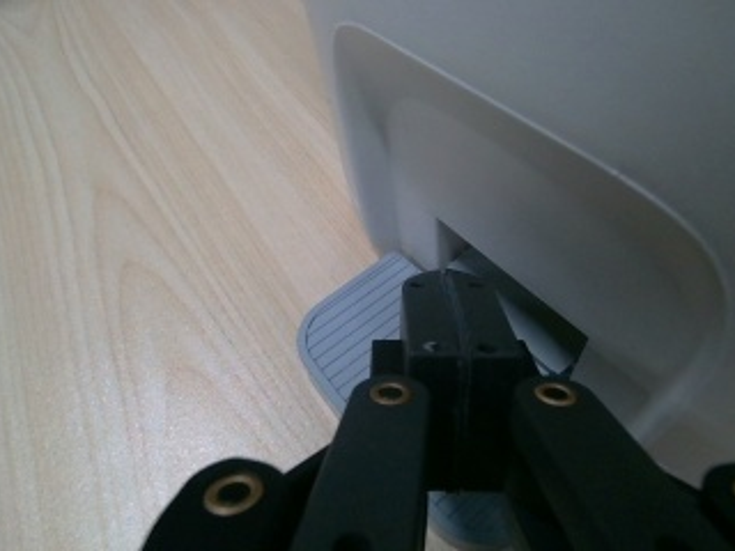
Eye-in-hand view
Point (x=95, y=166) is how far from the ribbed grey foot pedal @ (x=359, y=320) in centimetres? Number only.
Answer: 13.1
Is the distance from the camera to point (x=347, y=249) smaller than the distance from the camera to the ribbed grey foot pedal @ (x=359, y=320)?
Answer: no
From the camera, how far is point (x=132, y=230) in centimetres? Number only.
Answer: 16.1
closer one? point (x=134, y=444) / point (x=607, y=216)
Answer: point (x=607, y=216)
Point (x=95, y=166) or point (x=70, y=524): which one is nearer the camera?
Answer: point (x=70, y=524)
